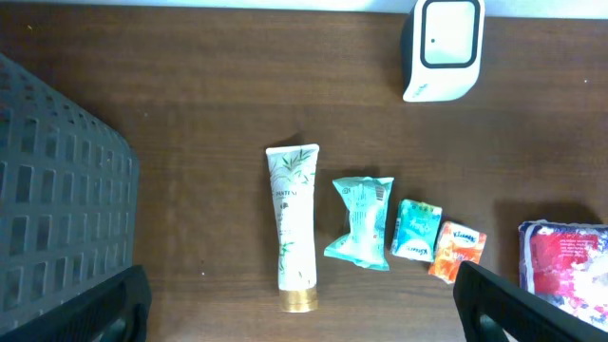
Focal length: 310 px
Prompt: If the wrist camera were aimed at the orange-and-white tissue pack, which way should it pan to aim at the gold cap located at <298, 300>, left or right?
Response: left

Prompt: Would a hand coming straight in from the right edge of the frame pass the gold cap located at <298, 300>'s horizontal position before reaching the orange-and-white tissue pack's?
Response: no

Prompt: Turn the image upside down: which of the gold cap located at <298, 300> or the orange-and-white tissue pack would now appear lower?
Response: the orange-and-white tissue pack

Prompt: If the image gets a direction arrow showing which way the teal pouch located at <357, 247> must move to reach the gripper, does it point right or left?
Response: left

